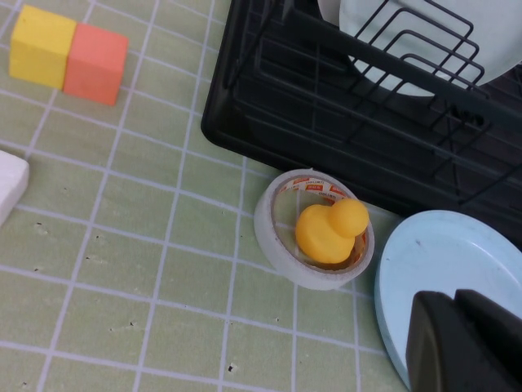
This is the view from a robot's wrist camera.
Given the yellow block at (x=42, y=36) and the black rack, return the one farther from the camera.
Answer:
the black rack
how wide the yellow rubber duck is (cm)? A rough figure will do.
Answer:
4 cm
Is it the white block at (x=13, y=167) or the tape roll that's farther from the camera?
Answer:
the tape roll
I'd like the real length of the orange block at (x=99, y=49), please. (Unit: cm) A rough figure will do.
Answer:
5 cm
